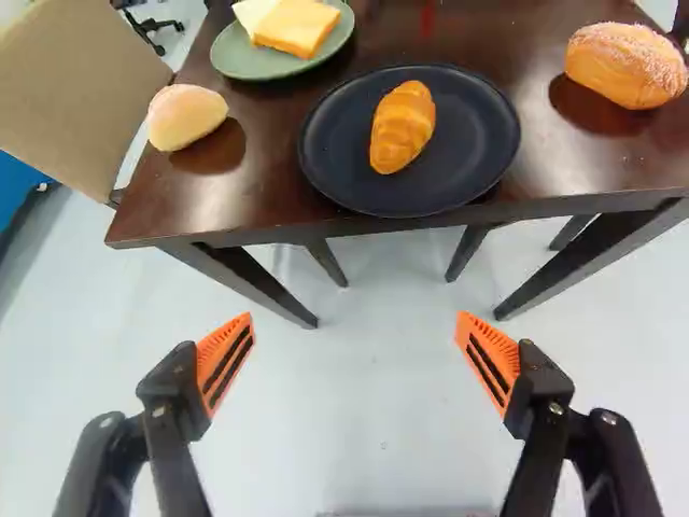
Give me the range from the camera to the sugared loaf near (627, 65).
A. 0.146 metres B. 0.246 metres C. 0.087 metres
B. 0.246 metres

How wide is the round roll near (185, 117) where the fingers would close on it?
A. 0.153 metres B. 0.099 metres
B. 0.099 metres

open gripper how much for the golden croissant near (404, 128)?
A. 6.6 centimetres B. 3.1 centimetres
A. 6.6 centimetres

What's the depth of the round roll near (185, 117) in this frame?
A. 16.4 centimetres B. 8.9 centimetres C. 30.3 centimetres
C. 30.3 centimetres

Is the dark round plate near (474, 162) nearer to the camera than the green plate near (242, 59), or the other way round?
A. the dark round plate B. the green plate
A. the dark round plate

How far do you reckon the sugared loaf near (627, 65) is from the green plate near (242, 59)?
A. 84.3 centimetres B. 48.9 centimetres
B. 48.9 centimetres

